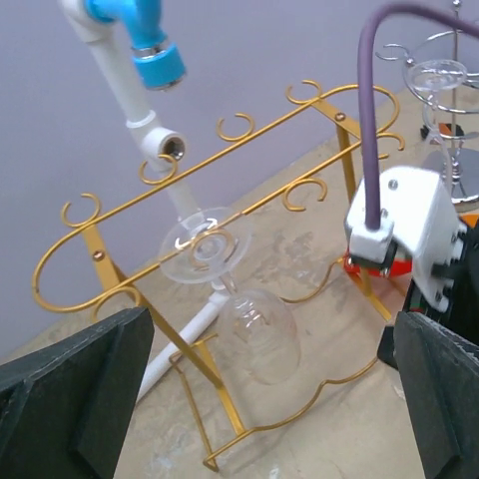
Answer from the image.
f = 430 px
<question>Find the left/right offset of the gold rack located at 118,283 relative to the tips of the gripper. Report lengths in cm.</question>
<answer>left: 11.8 centimetres</answer>
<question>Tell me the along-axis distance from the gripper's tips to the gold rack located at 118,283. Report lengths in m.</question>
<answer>0.102 metres</answer>
